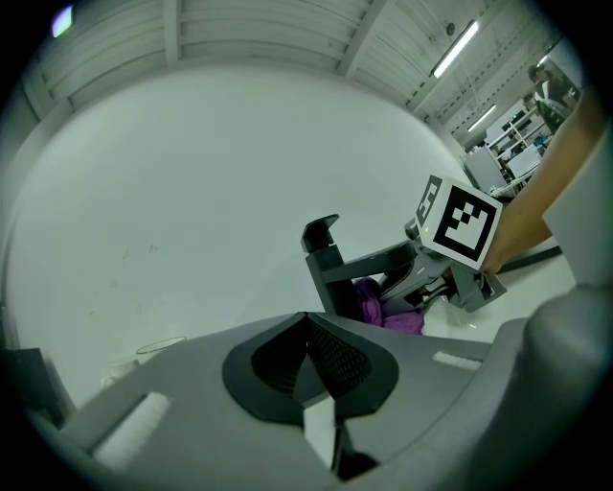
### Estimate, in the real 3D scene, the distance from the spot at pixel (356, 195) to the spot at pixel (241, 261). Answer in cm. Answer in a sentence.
The distance of the spot at pixel (356, 195) from the spot at pixel (241, 261) is about 31.2 cm.

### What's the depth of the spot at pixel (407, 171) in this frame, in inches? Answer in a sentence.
The spot at pixel (407, 171) is at a depth of 20.1 in.

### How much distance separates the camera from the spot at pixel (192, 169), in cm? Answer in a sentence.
The range from the camera to the spot at pixel (192, 169) is 24.6 cm.

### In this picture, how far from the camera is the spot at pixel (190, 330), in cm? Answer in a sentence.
In camera coordinates, the spot at pixel (190, 330) has a depth of 16.6 cm.

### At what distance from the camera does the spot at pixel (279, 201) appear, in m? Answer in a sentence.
From where the picture was taken, the spot at pixel (279, 201) is about 0.283 m away.

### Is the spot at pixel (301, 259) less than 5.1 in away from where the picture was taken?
no

